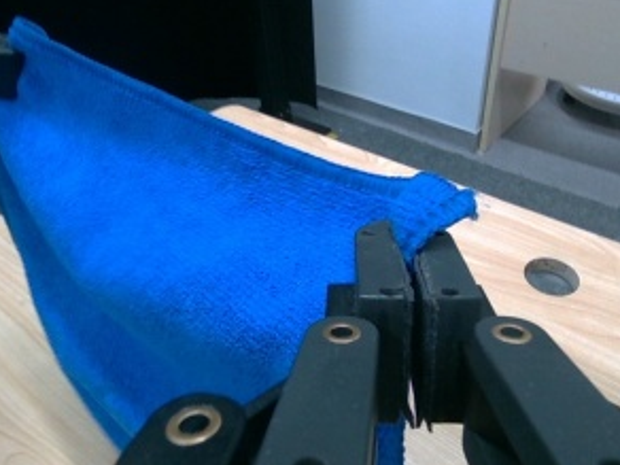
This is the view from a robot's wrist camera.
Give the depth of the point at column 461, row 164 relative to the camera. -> ~158.3cm
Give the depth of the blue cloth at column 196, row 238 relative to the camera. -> ~17.5cm
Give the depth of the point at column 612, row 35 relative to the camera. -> ~117.0cm
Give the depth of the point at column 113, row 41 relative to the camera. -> ~135.5cm
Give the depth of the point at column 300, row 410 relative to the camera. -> ~5.4cm
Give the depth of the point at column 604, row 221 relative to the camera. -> ~128.6cm
